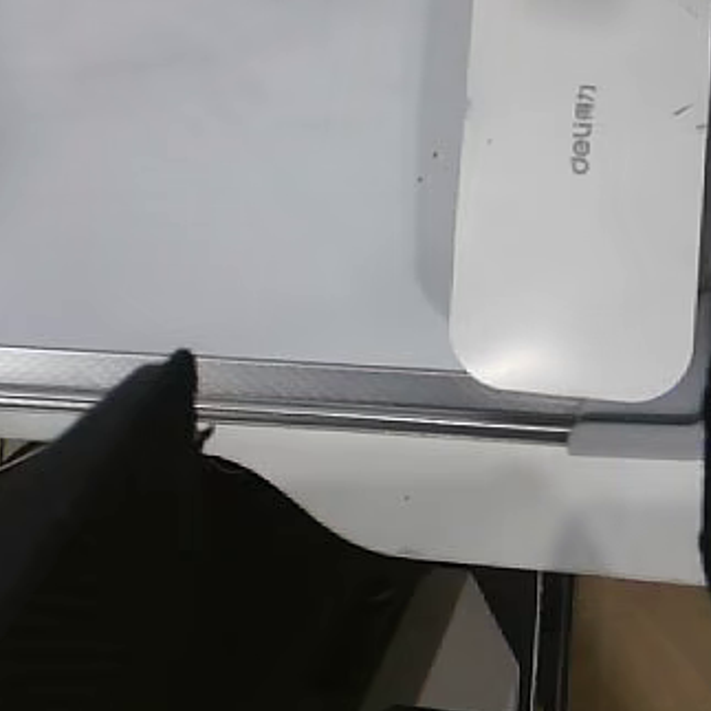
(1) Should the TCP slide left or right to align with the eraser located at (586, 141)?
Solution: right
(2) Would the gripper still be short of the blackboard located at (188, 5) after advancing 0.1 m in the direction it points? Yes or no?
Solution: yes
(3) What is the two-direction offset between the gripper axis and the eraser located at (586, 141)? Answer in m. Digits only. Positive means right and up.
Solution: [0.038, -0.023]
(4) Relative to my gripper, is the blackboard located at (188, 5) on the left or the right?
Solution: left
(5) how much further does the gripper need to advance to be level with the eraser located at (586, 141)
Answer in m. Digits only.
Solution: 0.148
